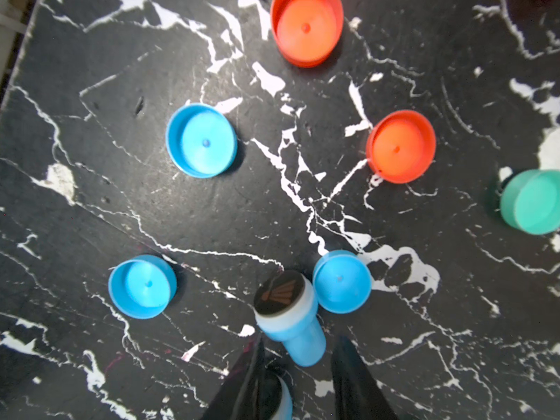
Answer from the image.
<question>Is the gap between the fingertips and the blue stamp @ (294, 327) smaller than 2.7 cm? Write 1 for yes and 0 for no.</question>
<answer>1</answer>
